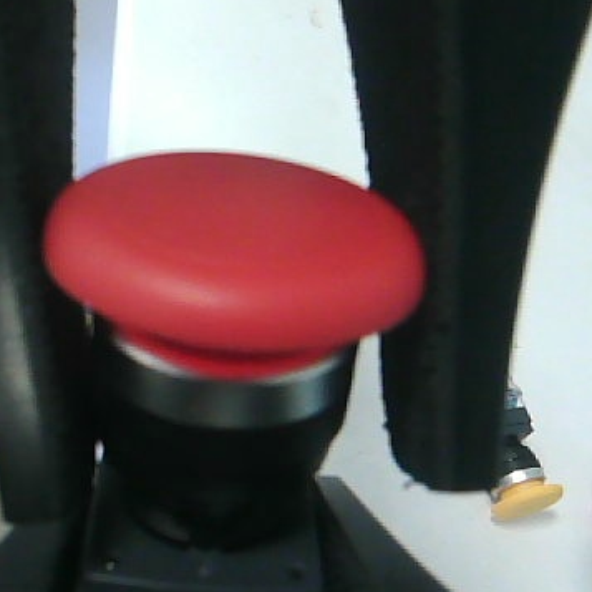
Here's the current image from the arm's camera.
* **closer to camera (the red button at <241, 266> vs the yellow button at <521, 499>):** The red button
